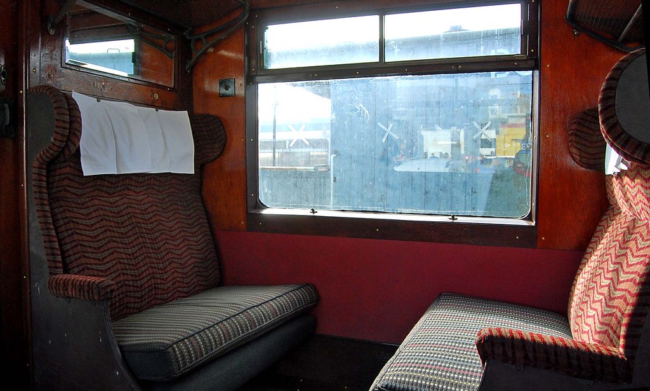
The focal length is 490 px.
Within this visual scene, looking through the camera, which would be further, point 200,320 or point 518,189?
point 518,189

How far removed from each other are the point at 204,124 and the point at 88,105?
0.80m

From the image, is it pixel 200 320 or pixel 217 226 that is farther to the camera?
pixel 217 226

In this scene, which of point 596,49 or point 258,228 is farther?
point 258,228

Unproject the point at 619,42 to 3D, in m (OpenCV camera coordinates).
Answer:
(1.42, -0.74, 2.39)

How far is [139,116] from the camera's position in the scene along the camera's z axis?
110 inches

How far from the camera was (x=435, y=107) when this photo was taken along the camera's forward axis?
2793 millimetres

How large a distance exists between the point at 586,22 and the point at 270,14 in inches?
69.3

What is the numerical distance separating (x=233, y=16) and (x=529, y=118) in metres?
1.87

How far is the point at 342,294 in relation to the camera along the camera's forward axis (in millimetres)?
2947

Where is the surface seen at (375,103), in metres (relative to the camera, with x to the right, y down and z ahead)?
(0.30, -0.54, 2.93)

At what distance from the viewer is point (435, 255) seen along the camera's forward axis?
2738 mm

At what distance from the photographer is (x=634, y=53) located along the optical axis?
1524mm

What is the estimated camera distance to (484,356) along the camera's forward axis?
1.56 metres

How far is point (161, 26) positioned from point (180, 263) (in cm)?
144

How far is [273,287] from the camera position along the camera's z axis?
2898 mm

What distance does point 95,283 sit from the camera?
79.6 inches

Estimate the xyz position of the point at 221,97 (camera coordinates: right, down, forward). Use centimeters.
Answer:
(-67, -63, 321)

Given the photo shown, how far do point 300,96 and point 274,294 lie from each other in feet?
4.03

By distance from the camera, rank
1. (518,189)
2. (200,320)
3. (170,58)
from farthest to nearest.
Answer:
(170,58), (518,189), (200,320)

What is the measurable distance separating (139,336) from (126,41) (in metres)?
1.70

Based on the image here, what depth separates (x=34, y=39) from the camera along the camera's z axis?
2.30 meters

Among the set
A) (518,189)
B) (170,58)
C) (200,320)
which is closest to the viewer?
(200,320)
